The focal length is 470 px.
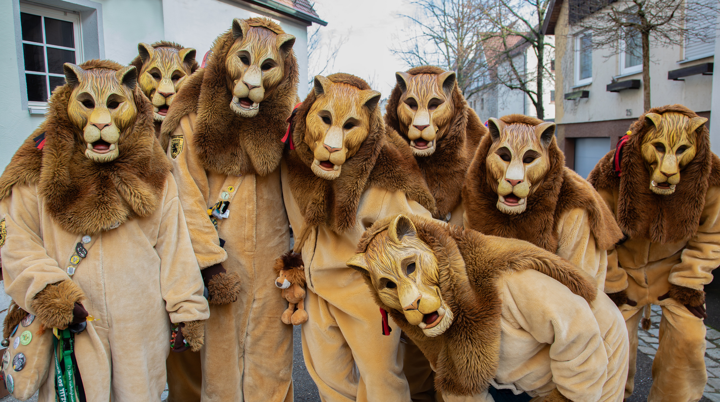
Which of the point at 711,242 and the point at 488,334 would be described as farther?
the point at 711,242

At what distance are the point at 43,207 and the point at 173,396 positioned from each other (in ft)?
5.63

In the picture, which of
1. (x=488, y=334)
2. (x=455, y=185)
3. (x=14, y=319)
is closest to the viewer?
(x=488, y=334)

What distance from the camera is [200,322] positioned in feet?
7.93

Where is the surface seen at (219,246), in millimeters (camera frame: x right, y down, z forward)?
(-784, 257, 2619)

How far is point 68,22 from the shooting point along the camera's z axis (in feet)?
22.2

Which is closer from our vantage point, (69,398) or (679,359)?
(69,398)

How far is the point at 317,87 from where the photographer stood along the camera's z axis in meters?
2.39

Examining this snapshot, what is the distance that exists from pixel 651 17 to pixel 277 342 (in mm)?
7259

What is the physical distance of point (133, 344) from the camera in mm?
2252

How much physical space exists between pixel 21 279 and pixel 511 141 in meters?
2.37

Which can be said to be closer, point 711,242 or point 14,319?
point 14,319

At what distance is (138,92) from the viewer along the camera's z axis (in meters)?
2.29

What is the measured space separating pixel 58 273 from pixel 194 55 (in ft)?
7.90

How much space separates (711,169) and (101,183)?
3535 mm

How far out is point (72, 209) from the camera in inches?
82.7

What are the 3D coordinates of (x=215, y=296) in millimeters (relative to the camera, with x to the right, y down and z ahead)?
(-792, 522, 2559)

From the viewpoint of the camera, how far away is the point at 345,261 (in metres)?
2.63

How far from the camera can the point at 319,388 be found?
2721mm

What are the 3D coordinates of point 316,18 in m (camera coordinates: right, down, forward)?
(-1.09, -4.57, 11.71)

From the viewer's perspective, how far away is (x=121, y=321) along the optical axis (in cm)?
223

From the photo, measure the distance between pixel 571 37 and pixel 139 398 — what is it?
13641 millimetres

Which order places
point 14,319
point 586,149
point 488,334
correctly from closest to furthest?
point 488,334
point 14,319
point 586,149
